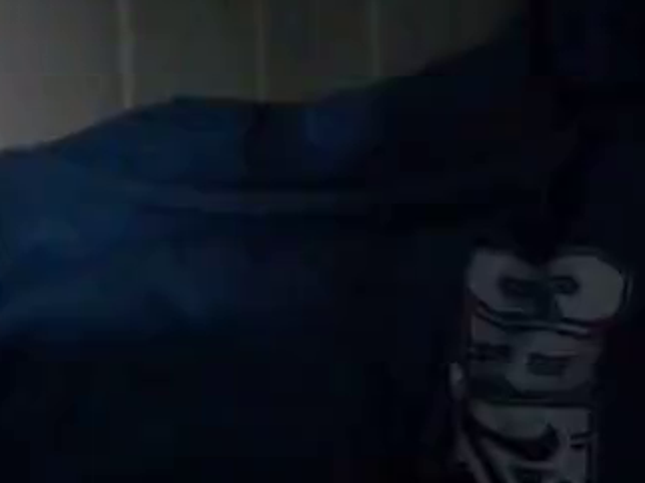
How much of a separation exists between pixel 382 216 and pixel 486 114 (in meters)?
0.049

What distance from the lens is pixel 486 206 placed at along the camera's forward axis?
0.687ft

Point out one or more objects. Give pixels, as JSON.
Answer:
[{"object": "clothes", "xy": [256, 298]}]

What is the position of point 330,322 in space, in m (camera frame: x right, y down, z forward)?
(0.003, 0.026, 0.210)

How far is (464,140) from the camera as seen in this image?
217 mm

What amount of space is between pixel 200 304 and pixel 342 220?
0.052m

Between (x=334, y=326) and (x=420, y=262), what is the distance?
0.112 ft

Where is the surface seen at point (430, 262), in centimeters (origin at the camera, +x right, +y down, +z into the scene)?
(3.5, 0.7, 20.9)

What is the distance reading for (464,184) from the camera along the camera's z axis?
0.212 metres

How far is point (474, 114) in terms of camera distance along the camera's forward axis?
0.218 meters

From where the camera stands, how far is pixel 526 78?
219 mm

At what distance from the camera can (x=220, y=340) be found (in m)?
0.204

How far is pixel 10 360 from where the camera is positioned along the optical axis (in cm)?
20.7

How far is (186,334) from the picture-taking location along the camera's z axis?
20.3cm
